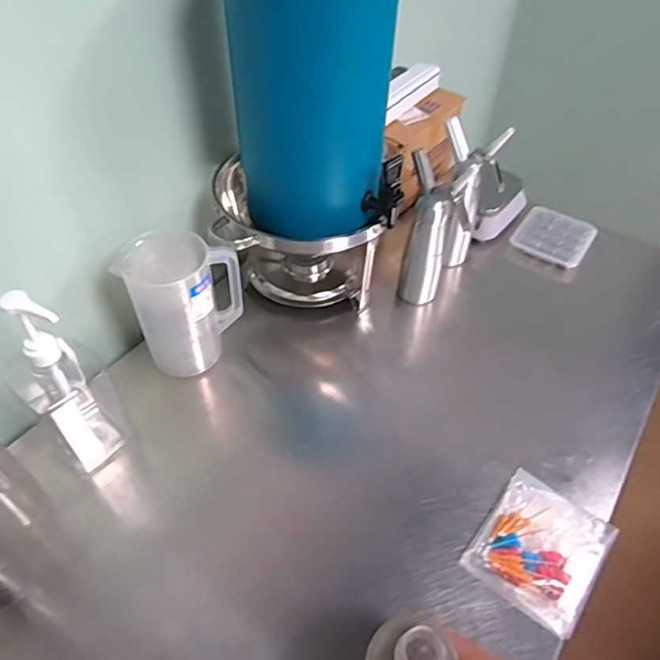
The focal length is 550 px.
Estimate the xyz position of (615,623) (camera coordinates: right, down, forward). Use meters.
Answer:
(0.905, 0.930, 1.733)

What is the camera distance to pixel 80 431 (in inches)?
44.21

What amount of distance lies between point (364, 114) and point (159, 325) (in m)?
0.465

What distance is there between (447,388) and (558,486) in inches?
18.57

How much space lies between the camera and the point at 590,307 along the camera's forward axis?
3.987 feet

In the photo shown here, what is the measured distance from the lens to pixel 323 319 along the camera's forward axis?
3.711 ft

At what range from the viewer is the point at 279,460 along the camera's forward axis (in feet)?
4.457

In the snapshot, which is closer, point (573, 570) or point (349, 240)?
point (573, 570)

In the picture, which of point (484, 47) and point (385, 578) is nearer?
point (385, 578)

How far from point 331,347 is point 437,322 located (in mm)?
255

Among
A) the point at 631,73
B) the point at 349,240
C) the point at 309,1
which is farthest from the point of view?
the point at 631,73

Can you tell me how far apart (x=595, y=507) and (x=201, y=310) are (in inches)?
26.84

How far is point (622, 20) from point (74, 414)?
8.378 feet

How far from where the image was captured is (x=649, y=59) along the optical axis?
2.297m

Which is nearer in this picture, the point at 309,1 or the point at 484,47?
the point at 309,1

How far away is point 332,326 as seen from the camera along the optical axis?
1.142 metres

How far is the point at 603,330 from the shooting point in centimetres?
121.6

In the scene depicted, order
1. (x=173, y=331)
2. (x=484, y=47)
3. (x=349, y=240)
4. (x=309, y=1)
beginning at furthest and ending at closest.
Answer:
(x=484, y=47), (x=349, y=240), (x=173, y=331), (x=309, y=1)

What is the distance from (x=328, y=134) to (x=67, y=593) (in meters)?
0.831

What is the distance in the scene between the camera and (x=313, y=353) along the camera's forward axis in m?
1.233

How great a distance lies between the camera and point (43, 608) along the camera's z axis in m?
0.802

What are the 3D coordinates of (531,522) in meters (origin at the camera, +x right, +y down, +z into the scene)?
(0.289, 0.277, 0.784)

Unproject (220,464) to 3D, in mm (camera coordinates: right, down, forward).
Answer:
(-248, 303, 1234)
